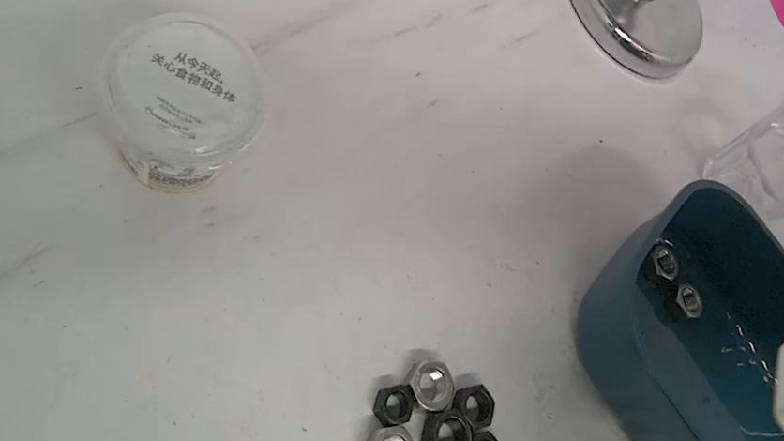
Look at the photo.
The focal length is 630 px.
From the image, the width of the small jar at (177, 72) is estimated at 67 millimeters.
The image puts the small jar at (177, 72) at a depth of 282 millimeters.
